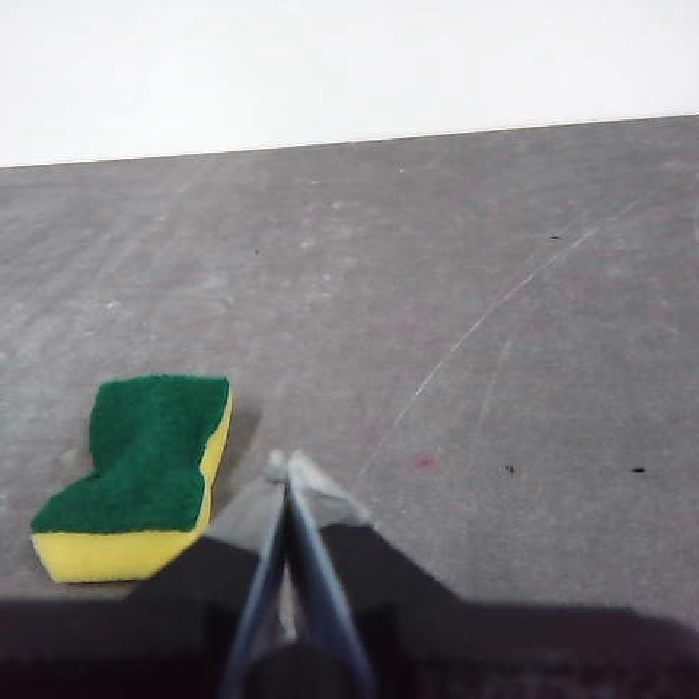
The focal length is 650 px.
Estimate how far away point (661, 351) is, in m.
0.353
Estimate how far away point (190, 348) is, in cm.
41.8
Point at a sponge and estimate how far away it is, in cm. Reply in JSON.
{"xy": [128, 516], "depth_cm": 25.3}
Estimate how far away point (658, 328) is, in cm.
37.2
